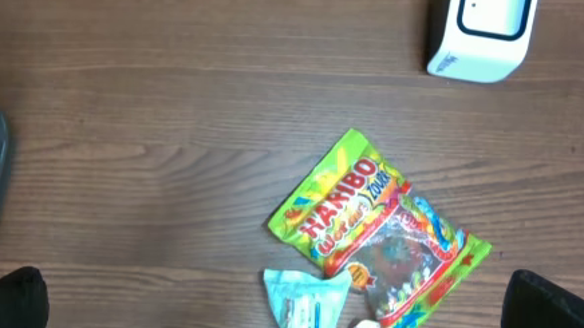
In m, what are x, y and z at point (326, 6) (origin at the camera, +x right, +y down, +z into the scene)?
(0.040, -0.186, 0.504)

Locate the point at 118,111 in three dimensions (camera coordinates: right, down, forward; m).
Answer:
(-0.187, -0.056, 0.457)

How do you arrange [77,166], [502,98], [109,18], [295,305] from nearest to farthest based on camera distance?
[295,305] < [77,166] < [109,18] < [502,98]

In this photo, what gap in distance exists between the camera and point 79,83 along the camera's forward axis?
45.7 cm

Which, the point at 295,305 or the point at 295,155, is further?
the point at 295,155

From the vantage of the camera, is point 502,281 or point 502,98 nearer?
point 502,281

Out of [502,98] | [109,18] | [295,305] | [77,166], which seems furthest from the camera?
[502,98]

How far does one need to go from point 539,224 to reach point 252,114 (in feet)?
1.091

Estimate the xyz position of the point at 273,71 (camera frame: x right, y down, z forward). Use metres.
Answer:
(-0.021, -0.104, 0.483)

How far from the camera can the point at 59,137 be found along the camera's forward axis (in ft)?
1.462

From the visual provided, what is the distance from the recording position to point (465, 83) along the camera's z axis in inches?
19.87

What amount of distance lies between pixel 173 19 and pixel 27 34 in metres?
0.162

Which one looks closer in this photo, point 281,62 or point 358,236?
point 358,236

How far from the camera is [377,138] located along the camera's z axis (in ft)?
1.584

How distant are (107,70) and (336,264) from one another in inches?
12.56

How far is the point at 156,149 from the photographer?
1.491ft

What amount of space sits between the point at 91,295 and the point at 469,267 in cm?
37.6

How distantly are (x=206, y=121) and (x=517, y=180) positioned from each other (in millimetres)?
347

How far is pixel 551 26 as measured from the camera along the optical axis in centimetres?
53.0

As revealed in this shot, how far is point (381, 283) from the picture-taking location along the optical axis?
1.460ft

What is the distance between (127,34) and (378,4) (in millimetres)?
293

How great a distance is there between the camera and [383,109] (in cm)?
48.9

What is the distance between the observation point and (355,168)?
0.460m
